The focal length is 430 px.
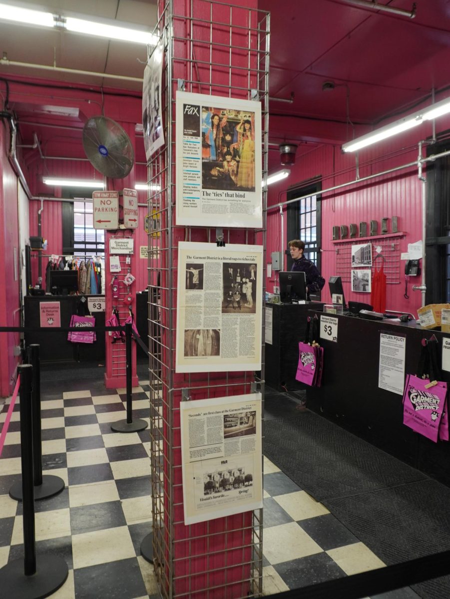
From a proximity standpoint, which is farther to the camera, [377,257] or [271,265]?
[271,265]

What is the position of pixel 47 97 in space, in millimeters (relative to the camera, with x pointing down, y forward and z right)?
(-2528, 5348, -2218)

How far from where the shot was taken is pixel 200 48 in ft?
5.18

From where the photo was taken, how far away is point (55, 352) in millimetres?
6703

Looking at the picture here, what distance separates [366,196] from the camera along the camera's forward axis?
279 inches

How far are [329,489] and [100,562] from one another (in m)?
1.46

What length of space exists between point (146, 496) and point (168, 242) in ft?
6.23

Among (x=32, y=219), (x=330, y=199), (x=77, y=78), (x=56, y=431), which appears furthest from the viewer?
(x=32, y=219)

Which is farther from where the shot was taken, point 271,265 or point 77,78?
point 271,265

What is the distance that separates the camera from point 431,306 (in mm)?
2887

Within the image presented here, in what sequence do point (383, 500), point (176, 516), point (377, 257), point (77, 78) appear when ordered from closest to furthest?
1. point (176, 516)
2. point (383, 500)
3. point (77, 78)
4. point (377, 257)

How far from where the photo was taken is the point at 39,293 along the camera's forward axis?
22.9 feet

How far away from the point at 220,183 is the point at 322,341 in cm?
279

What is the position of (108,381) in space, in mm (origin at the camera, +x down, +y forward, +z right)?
(1029, 5352, -1463)

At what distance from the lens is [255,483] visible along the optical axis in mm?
1689

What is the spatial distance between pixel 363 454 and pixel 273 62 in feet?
14.8

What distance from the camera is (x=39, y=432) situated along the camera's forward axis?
9.15 ft

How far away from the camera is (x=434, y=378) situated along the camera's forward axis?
108 inches

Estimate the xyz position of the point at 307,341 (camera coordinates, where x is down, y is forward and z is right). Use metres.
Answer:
(0.41, 4.13, 0.80)

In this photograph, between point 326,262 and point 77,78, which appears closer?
point 77,78

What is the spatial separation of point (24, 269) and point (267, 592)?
7.37m

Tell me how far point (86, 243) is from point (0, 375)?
20.3ft

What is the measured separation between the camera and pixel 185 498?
1.57 m
